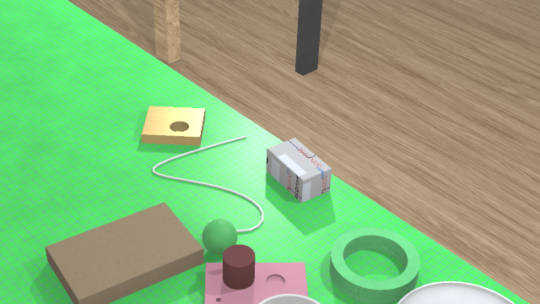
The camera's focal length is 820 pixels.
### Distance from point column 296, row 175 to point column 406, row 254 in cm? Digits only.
18.0

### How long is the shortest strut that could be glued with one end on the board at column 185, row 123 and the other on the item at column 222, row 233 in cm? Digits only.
19.4

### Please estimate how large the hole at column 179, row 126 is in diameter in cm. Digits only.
2.8

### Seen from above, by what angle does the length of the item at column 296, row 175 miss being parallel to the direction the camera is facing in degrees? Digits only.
36

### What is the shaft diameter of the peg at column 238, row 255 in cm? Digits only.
3.7

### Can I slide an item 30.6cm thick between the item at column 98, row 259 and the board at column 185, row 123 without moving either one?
no

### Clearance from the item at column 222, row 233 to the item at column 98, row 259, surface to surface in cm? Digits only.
0.7

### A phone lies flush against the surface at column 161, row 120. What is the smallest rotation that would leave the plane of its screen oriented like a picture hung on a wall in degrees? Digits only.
90

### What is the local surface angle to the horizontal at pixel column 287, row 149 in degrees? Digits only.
0

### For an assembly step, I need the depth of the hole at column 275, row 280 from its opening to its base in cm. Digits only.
0.3

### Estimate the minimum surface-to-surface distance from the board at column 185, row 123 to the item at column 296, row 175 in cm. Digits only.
10.8

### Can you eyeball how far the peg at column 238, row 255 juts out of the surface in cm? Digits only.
3.6

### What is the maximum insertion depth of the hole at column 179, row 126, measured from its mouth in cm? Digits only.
1.0

